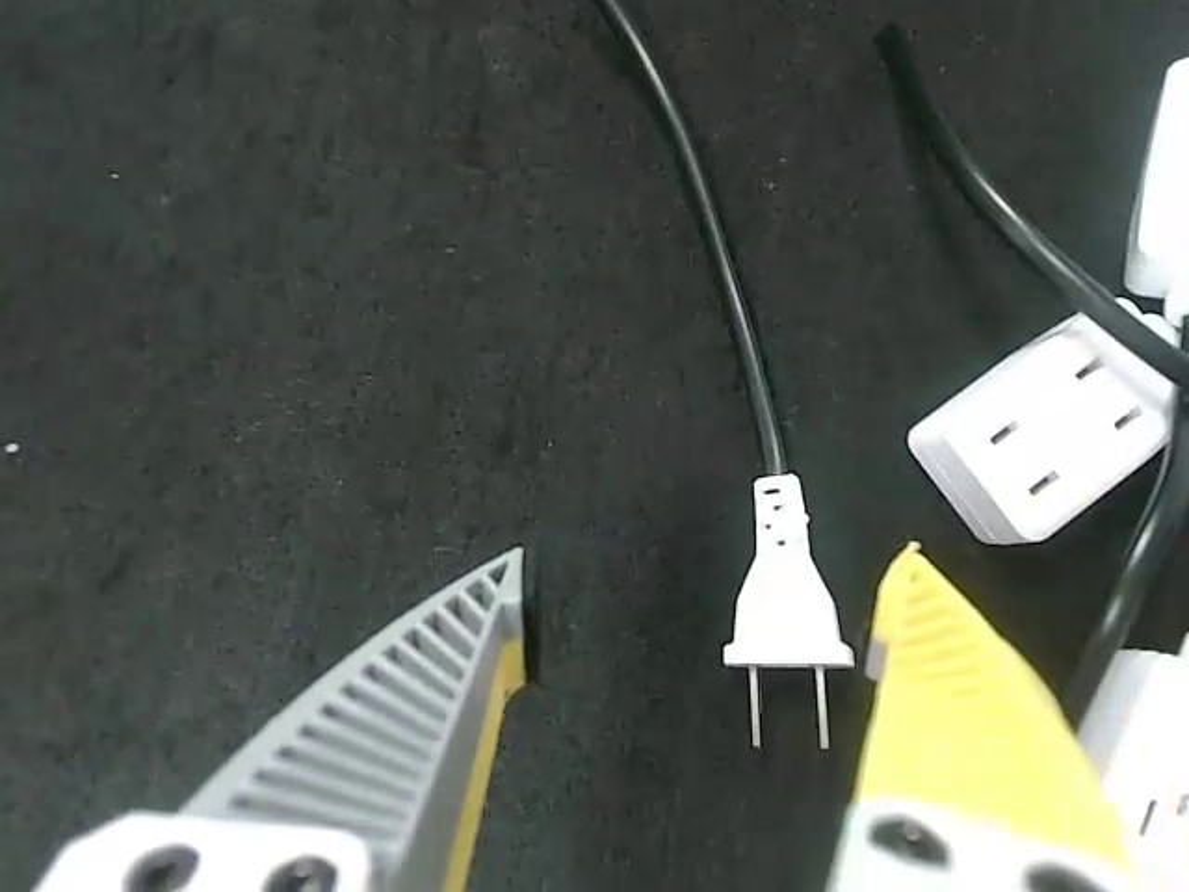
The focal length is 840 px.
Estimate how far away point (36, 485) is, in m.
0.176
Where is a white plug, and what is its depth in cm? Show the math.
Position in the image: (786, 614)
Edges: (735, 631), (832, 601)
Apparent span = sqrt((832 - 735)^2 + (631 - 601)^2) = 102 px
Real span: about 1.9 cm
Distance = focal length * real span / apparent span = 840 * 1.9 / 102 = 15.6 cm
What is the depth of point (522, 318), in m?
0.183
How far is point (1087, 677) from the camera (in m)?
0.161
